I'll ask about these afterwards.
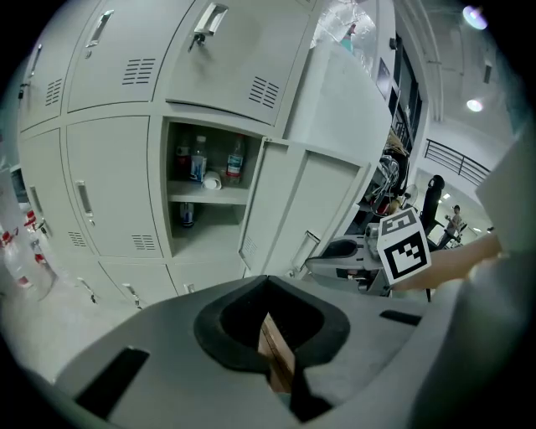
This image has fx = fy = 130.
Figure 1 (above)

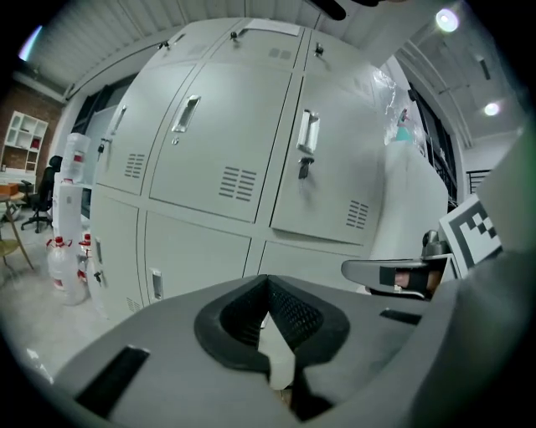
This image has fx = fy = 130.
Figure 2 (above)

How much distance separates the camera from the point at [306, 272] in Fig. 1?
224 mm

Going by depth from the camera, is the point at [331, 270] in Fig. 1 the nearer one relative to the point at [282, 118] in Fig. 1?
yes

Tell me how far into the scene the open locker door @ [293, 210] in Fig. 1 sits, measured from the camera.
274 mm

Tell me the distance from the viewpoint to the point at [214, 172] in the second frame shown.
241 mm

